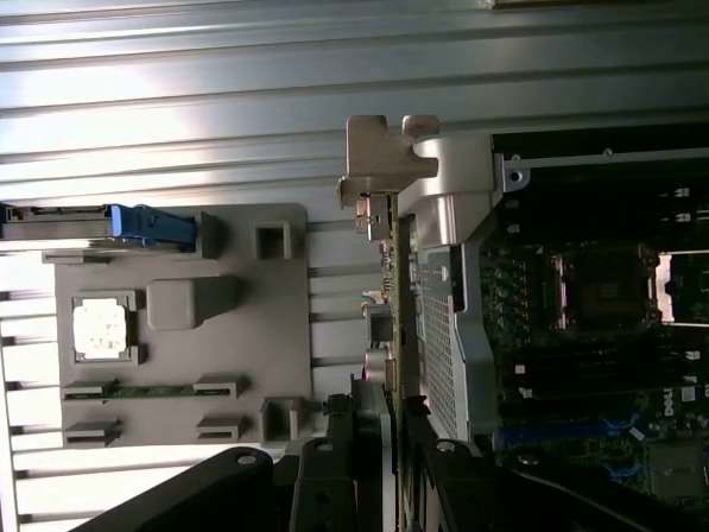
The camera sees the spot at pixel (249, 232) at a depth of 16.0 inches.
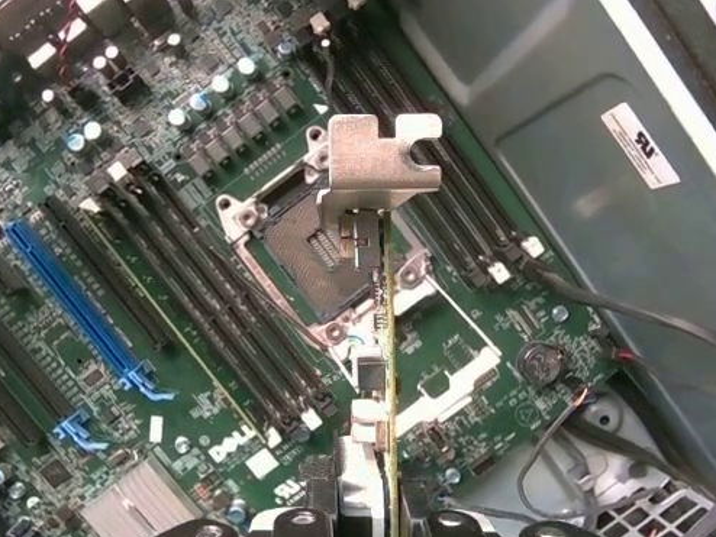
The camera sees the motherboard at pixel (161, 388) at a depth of 11.1 inches.
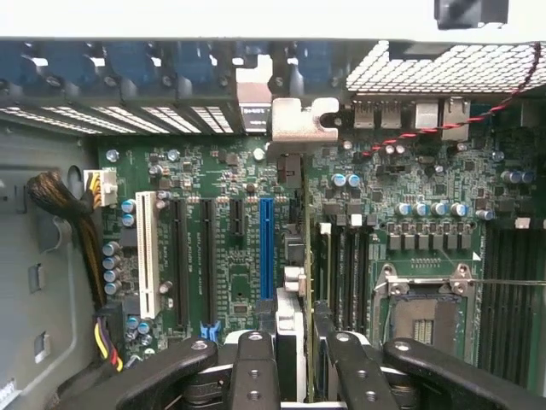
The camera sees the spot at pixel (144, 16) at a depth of 3.2 inches.
